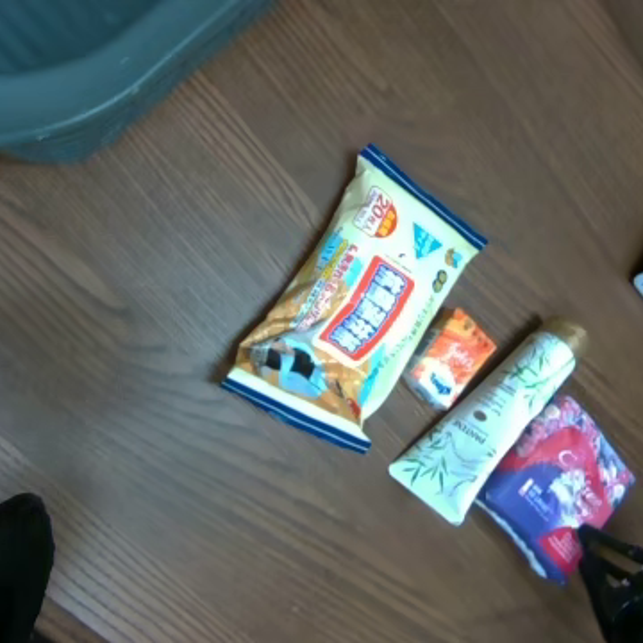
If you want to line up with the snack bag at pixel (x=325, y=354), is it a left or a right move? Left.
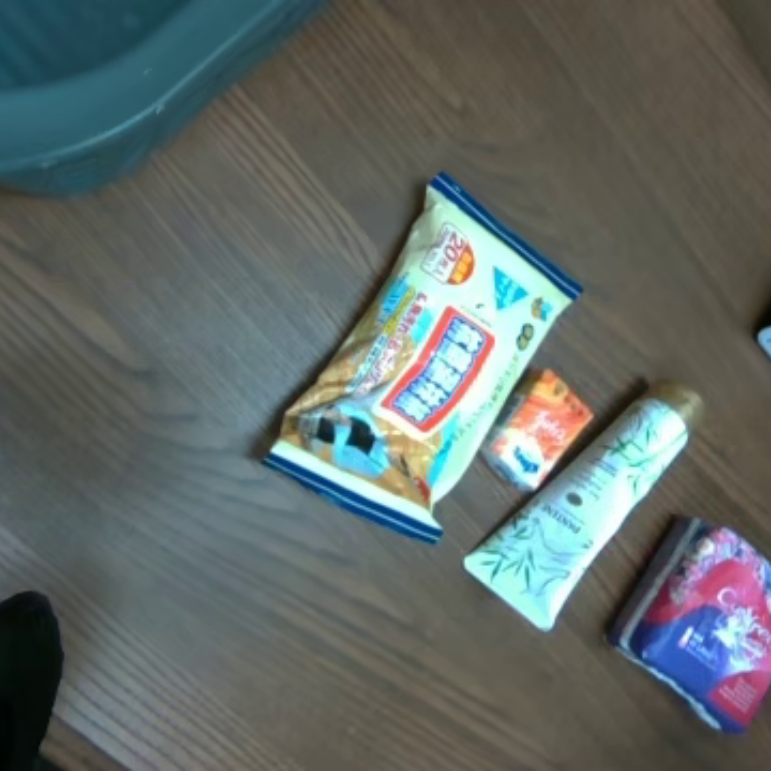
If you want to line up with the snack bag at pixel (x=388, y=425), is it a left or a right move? Left.
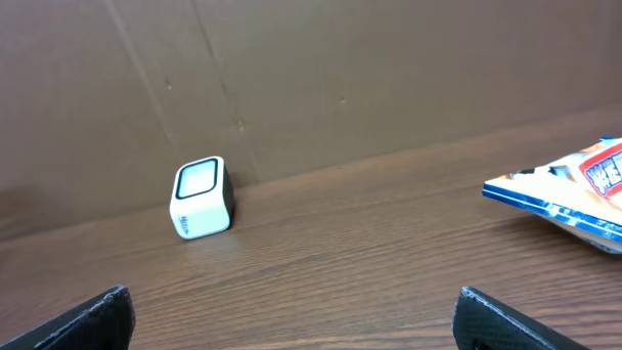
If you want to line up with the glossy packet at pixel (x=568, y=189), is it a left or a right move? Right.
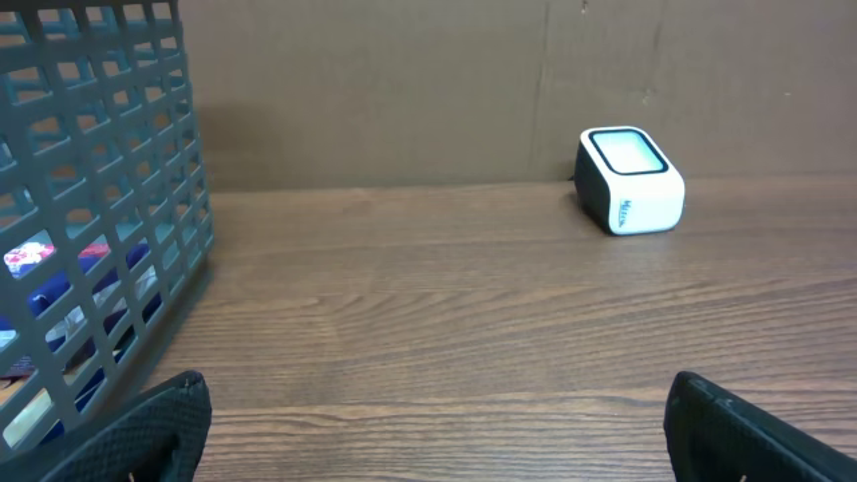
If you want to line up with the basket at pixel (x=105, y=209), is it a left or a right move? Left.
